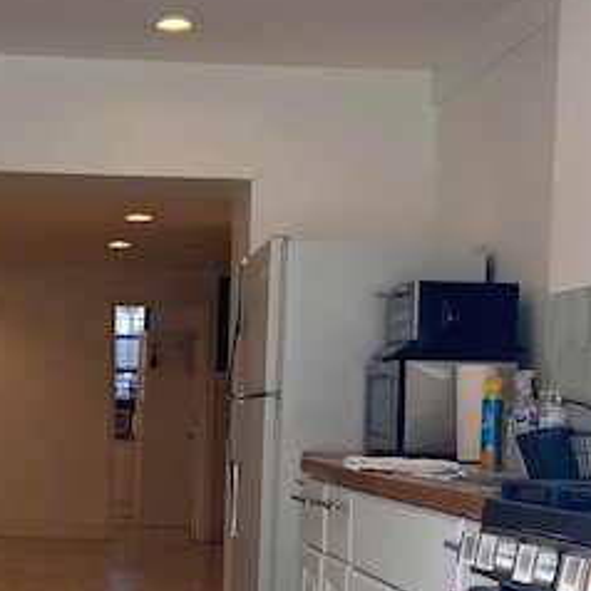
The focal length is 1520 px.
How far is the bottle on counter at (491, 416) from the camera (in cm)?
416.0
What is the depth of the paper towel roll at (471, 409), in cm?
452.0
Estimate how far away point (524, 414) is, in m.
4.06
